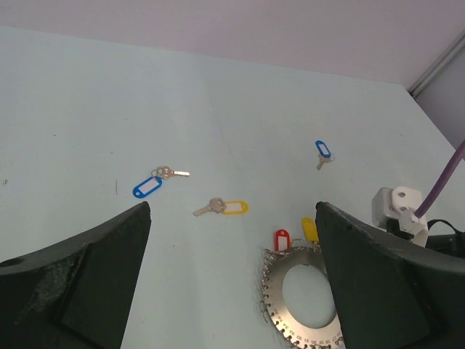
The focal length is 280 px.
> Seen from the camera, in which direction would pushing the yellow-tagged key at (309, 225) sideways never bring it nearer to the silver key at (216, 205): right or left?
right
> Rotate this picture by 180°. Which side is the yellow-tagged key at (309, 225) on relative to the silver key at (216, 205), right or left?
left
